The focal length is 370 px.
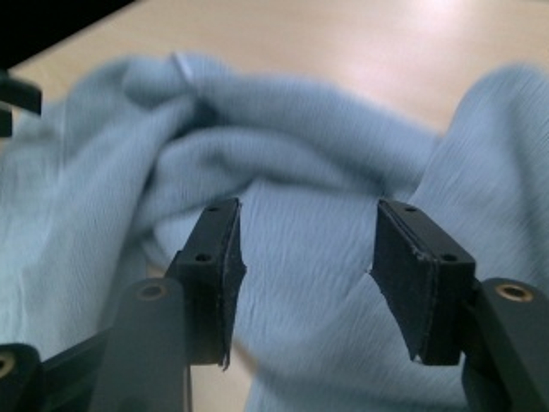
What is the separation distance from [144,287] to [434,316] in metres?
0.058

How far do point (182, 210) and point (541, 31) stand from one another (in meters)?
0.323

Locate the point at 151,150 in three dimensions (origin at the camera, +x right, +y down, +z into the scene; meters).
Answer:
(-0.082, -0.037, 0.249)

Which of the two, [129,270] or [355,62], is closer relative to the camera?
[129,270]

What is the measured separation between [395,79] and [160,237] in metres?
0.222

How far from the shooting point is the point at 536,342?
0.055m

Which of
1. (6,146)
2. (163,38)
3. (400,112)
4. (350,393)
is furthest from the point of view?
(163,38)

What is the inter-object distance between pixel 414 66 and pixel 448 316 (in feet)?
0.942

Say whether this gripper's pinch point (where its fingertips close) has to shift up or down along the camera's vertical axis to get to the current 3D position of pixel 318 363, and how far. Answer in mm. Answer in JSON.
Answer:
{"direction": "down", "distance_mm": 63}

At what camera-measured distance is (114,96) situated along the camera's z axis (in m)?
0.330

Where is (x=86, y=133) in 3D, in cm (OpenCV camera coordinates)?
(-16.7, -6.5, 32.9)

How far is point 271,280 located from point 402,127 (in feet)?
0.400

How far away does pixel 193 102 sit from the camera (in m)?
0.274

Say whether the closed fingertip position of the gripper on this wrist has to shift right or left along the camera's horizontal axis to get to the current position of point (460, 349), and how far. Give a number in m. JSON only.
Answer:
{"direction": "right", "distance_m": 0.029}

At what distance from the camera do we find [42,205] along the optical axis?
11.49 inches

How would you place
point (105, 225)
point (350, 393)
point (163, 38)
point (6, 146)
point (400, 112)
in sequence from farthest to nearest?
point (163, 38) → point (6, 146) → point (400, 112) → point (105, 225) → point (350, 393)

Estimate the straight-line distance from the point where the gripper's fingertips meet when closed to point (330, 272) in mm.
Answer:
95

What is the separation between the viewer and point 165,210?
0.796 ft

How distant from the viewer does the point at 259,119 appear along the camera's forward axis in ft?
0.814

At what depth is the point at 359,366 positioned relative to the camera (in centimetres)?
16.3

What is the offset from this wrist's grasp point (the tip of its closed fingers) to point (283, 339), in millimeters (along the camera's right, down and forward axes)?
(-4, 57, 70)

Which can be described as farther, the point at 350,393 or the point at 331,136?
the point at 331,136

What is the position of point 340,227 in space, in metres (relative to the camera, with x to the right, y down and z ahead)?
(0.038, 0.012, 0.216)

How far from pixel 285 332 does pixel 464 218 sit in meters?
0.108

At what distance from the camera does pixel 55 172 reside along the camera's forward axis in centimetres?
31.4

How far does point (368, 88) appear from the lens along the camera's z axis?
0.994 ft

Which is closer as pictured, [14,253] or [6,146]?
[14,253]
